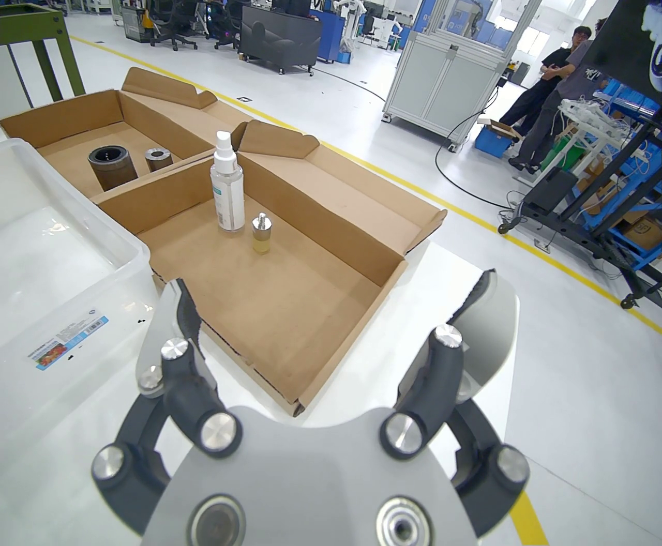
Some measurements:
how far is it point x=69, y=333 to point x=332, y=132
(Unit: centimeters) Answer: It comes to 240.2 cm.
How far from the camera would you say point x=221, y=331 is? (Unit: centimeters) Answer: Roughly 28.3 cm.
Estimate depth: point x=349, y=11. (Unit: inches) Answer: It's 191.7 in away.
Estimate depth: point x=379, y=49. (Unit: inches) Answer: Maybe 259.6 in.
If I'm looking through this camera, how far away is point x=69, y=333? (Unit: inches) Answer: Its depth is about 7.7 in.
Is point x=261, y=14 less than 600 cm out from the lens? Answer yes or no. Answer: Yes.
